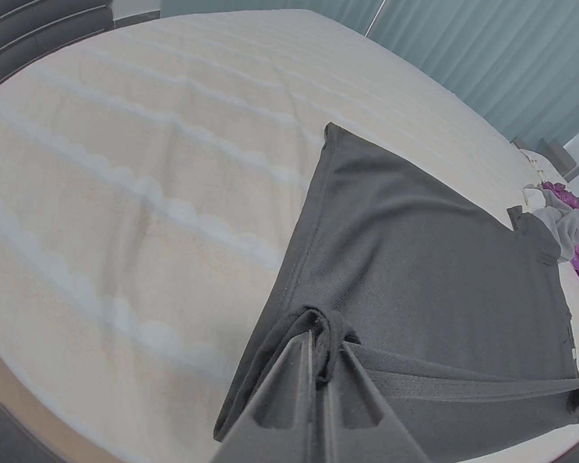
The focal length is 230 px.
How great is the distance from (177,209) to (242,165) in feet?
0.225

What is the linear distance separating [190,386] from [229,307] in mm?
51

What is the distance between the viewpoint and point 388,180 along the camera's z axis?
0.234m

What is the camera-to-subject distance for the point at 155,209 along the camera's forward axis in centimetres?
15.0

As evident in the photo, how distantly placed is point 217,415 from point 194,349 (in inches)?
1.52

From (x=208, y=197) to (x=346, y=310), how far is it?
12.9 cm

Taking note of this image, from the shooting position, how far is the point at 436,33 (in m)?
0.891

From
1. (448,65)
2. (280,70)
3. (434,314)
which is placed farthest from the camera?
(448,65)

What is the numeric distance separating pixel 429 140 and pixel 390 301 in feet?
1.154

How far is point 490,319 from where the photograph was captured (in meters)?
0.177

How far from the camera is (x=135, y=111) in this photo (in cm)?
19.0

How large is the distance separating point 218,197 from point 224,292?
2.84 inches

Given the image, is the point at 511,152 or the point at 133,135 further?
the point at 511,152

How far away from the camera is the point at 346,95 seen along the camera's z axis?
0.340m

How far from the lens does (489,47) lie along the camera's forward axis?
792 mm

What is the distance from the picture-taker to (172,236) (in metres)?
0.146

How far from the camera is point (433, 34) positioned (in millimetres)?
905

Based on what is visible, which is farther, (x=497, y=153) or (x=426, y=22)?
(x=426, y=22)

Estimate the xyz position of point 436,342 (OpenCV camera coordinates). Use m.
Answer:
(0.113, 0.090, 0.148)

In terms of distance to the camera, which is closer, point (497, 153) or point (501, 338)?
point (501, 338)

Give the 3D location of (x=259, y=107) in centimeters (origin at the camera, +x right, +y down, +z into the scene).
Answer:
(-3.7, -14.3, 24.6)

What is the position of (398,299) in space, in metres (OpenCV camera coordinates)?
(0.085, 0.055, 0.166)

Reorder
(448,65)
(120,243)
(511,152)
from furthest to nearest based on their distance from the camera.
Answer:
(448,65)
(511,152)
(120,243)
